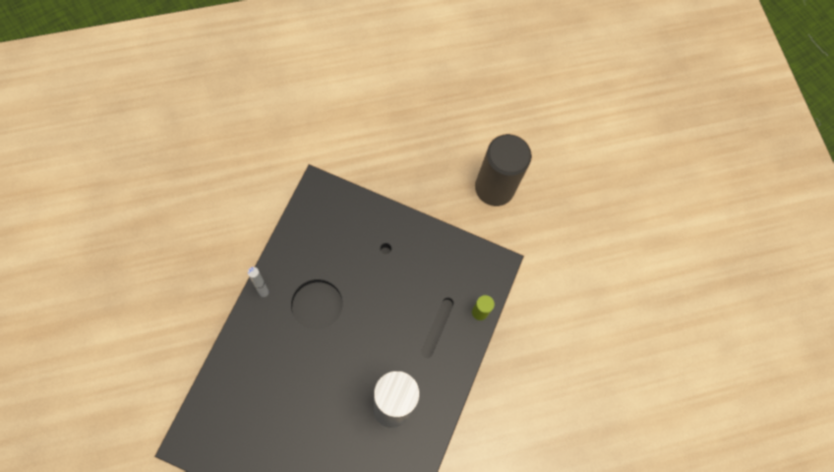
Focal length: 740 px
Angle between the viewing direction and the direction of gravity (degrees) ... 19 deg
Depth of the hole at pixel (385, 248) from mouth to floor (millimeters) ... 8 mm
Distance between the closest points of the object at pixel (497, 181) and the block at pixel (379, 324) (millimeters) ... 33 mm
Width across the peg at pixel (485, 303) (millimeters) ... 7 mm
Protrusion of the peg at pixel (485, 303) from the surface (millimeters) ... 17 mm
